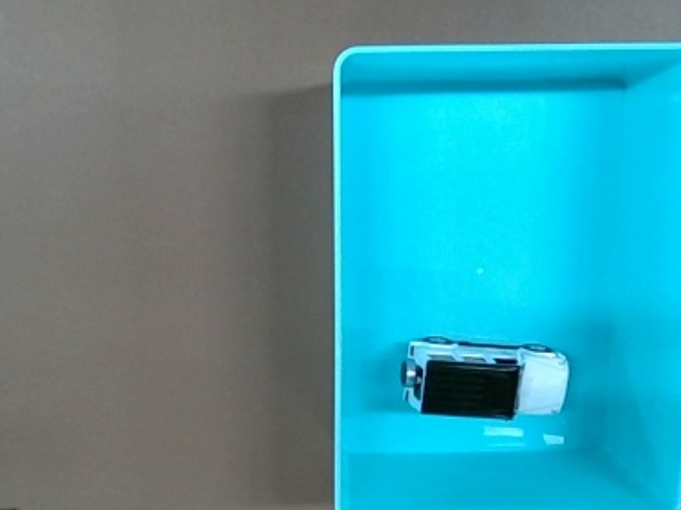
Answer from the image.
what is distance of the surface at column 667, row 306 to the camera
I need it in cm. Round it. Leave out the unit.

50

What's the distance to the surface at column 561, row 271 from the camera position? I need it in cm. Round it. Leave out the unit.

56

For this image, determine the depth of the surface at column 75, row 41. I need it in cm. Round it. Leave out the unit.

51

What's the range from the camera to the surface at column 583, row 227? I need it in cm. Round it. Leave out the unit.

56

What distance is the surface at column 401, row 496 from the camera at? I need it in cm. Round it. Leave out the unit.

51

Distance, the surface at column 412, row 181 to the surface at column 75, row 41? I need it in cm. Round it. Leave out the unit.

27

